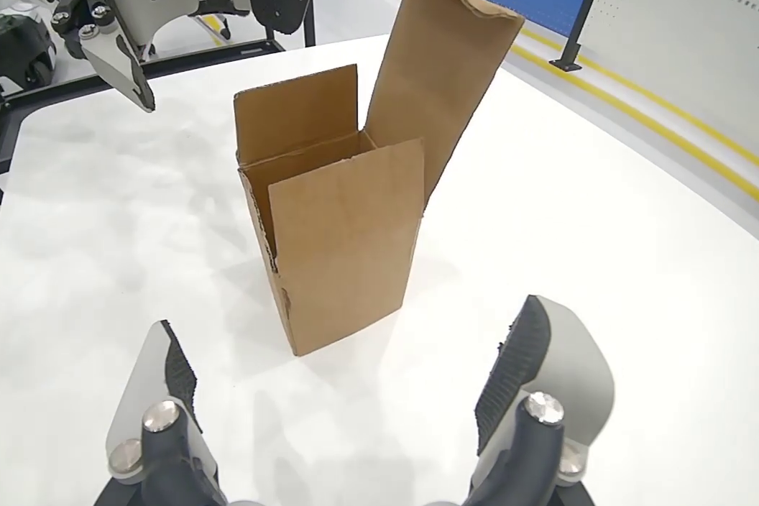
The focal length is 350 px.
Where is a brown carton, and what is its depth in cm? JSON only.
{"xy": [338, 197], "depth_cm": 14.6}
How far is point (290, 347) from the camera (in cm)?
22.5
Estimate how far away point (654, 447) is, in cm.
18.3
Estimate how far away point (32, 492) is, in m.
0.176
